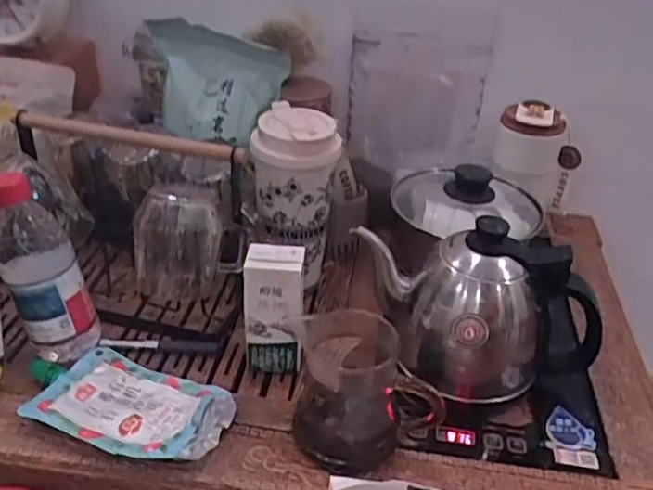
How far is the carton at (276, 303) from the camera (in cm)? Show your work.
Edge pixels: (274, 244), (271, 372)
True span ≈ 11.5 cm
Span in pixels = √((274 - 271)² + (372 - 244)²) = 128 px
Focal length ≈ 660 px
Distance from the camera = focal length · true span / span in pixels = 660 · 11.5 / 128 = 59.3 cm
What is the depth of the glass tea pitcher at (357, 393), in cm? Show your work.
Edge pixels: (355, 308), (355, 476)
True span ≈ 13.5 cm
Span in pixels = 476 - 308 = 168 px
Distance from the camera = focal length · true span / span in pixels = 660 · 13.5 / 168 = 53.0 cm
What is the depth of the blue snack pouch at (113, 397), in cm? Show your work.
Edge pixels: (52, 383), (219, 442)
True span ≈ 14.9 cm
Span in pixels = √((219 - 52)² + (442 - 383)²) = 177 px
Distance from the camera = focal length · true span / span in pixels = 660 · 14.9 / 177 = 55.6 cm
